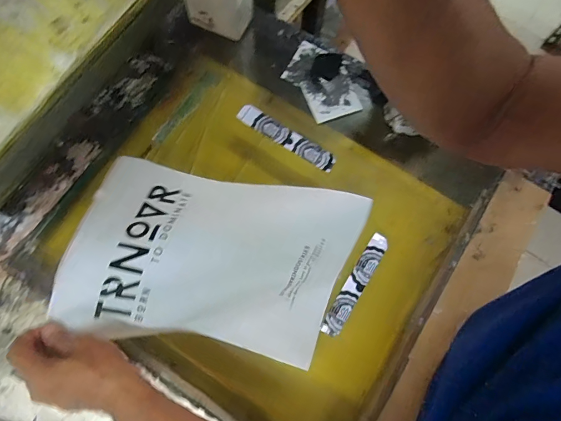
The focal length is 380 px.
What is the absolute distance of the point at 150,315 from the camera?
0.44 m

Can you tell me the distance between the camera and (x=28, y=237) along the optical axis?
1.737ft

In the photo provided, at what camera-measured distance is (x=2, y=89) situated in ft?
0.38

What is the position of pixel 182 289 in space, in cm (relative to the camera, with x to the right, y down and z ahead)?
(-11.9, 9.6, 45.3)

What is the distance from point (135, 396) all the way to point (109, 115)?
41.4 centimetres

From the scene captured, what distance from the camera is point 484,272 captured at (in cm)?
54.0

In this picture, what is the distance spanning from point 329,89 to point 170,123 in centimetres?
26.8

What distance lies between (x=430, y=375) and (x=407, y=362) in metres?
0.03

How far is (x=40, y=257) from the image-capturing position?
1.727 ft

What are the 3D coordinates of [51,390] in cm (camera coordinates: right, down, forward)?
(-21.5, 16.8, 34.8)

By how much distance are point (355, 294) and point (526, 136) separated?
0.32 metres

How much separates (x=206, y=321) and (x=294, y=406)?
0.18m

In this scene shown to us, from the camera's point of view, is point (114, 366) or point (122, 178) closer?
point (114, 366)

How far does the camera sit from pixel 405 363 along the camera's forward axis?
20.12 inches

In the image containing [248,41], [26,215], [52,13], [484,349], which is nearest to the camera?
[52,13]

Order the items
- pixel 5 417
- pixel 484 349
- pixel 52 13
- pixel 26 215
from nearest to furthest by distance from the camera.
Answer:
1. pixel 52 13
2. pixel 484 349
3. pixel 5 417
4. pixel 26 215

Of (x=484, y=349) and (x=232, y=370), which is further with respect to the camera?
(x=232, y=370)

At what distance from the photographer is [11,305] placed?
503mm

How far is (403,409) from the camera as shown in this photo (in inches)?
19.43

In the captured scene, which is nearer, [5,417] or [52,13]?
[52,13]

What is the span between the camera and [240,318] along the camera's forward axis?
1.629 ft

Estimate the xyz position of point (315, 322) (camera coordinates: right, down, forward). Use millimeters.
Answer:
(47, 152, 511)

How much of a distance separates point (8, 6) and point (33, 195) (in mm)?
514
